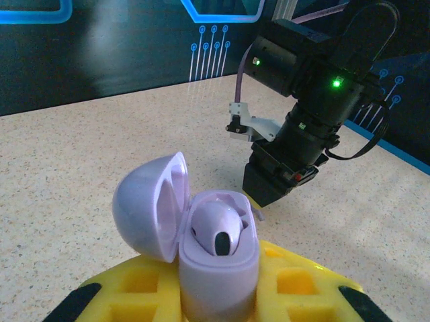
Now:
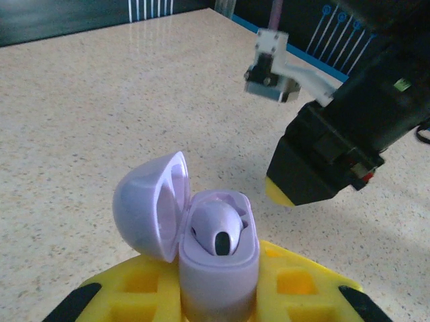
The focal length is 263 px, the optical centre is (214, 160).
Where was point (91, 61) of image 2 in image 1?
[161, 111]
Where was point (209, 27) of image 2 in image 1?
[252, 87]
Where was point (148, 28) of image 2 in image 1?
[203, 86]
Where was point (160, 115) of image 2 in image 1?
[213, 156]
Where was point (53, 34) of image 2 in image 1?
[133, 89]
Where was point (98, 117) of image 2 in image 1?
[166, 154]
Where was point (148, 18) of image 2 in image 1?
[203, 78]
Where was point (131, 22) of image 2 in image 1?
[190, 81]
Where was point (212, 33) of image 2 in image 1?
[254, 92]
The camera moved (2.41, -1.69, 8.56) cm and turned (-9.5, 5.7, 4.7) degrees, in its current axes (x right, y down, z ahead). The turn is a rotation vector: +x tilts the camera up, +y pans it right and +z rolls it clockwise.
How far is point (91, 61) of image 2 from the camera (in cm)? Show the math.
In image 1: (161, 111)
Lens distortion: small
With the camera's turn undone = (161, 111) rotated by (9.5, -5.7, -4.7) degrees = (124, 68)
Disparity in x = 124 - 91 = 33 px
Pixels from centre = 124 - 214 = -90 px
Depth = (focal length * move right - pixels from centre * move ahead) / disparity = (263 * 2.41 - (-90) * 8.56) / 33 = (633.83 - (-770.4)) / 33 = 1404.23 / 33 = 42.6 cm
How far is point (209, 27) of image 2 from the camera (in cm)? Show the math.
In image 1: (252, 87)
Lens distortion: small
With the camera's turn undone = (252, 87) rotated by (9.5, -5.7, -4.7) degrees = (219, 36)
Disparity in x = 219 - 209 = 10 px
Pixels from centre = 219 - 214 = 5 px
Depth = (focal length * move right - pixels from centre * move ahead) / disparity = (263 * 2.41 - 5 * 8.56) / 10 = (633.83 - 42.8) / 10 = 591.03 / 10 = 59.1 cm
